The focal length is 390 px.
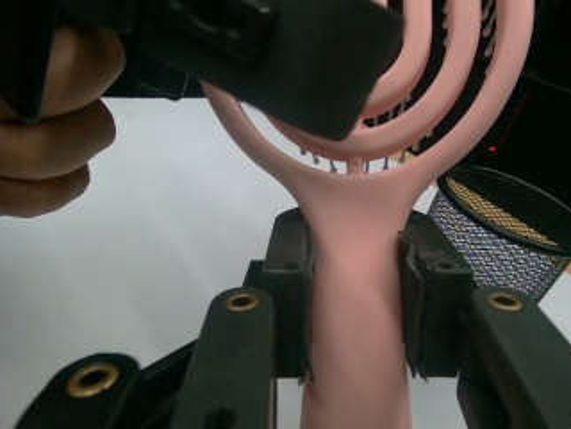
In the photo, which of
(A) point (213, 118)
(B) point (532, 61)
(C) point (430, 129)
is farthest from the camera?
(B) point (532, 61)

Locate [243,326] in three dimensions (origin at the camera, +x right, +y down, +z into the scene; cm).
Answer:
(-0.6, 1.6, 5.6)

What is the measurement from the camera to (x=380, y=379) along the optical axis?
0.07m

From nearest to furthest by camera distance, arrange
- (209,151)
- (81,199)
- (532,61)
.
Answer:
(81,199) < (209,151) < (532,61)

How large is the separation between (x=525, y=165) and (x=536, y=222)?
169.8 centimetres

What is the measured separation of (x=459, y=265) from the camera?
64 mm

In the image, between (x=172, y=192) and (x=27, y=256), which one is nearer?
(x=27, y=256)

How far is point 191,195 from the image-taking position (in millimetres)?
326

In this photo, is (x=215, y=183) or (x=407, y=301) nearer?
(x=407, y=301)

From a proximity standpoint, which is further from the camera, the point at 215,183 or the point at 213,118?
the point at 213,118

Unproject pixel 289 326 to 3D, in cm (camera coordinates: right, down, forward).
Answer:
(0.1, 1.9, 6.5)

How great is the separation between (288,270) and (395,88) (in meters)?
0.04

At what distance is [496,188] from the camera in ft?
0.78

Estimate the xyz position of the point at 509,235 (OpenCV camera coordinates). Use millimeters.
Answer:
(107, 10, 176)

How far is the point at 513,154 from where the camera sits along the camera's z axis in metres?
1.71

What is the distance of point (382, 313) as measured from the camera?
73 millimetres

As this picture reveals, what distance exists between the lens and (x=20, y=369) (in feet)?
0.61

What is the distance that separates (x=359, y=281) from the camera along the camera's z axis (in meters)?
0.07

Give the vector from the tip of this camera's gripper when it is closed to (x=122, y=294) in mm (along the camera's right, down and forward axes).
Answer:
(-111, 39, 119)

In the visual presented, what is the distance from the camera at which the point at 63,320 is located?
20.9 cm

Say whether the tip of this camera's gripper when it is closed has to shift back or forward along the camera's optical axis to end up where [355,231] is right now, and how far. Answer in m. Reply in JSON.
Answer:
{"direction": "back", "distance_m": 0.038}

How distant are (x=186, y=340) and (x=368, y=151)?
6.89 inches

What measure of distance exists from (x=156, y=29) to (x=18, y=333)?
194mm

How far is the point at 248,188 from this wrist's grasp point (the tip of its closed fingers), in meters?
0.25

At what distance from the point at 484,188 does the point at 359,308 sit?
204 millimetres

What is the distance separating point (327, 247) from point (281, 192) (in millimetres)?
289

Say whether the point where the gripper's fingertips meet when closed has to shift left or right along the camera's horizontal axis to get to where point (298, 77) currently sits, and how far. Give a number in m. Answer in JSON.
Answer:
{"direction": "left", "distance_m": 0.016}
